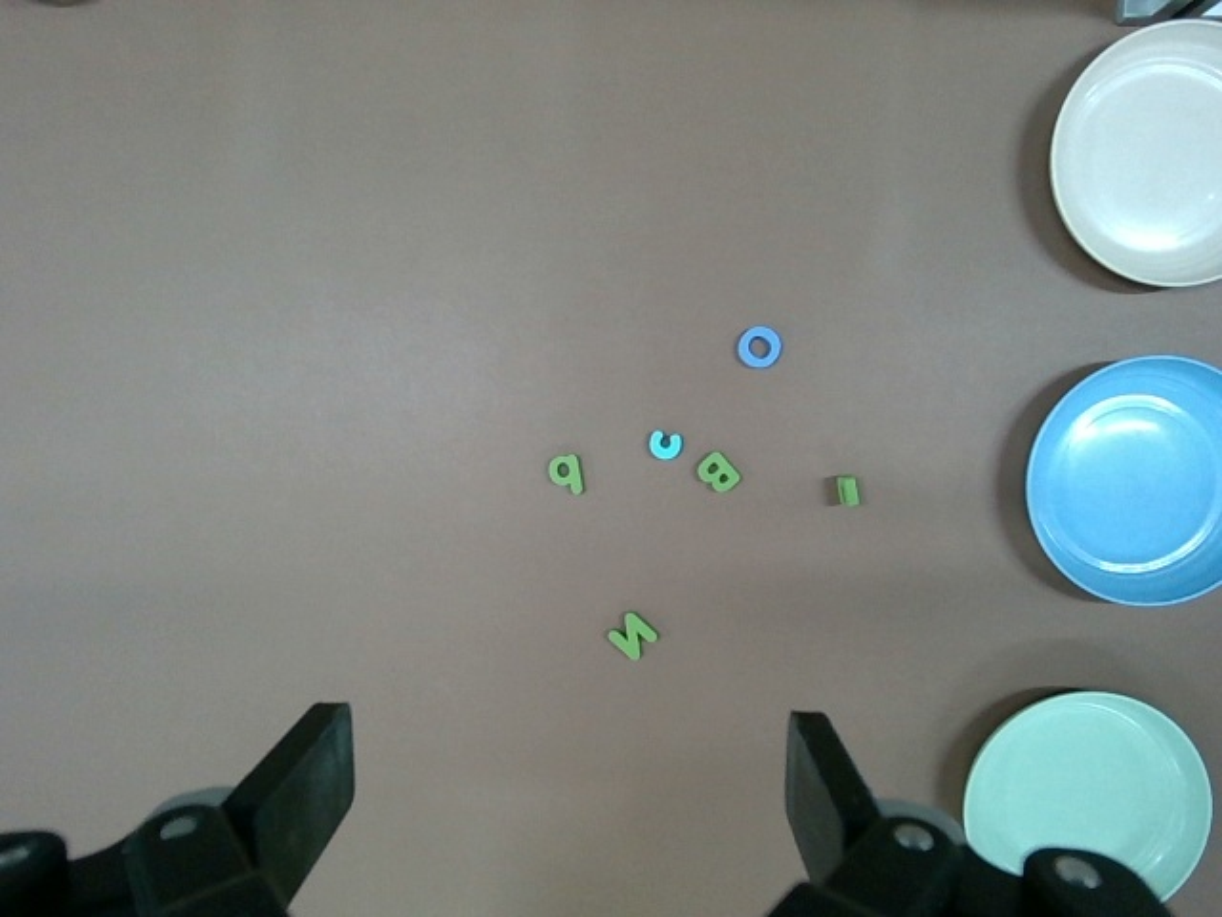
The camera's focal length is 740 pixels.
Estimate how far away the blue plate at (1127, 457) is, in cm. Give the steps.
Real span: about 19.1 cm
Opposite edges: (1124, 362), (1124, 602)
Apparent span = 602 - 362 = 240 px
Depth = focal length * real span / apparent span = 740 * 19.1 / 240 = 58.9 cm
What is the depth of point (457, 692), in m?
0.621
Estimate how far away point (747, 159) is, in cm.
58.8
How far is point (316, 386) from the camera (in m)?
0.605
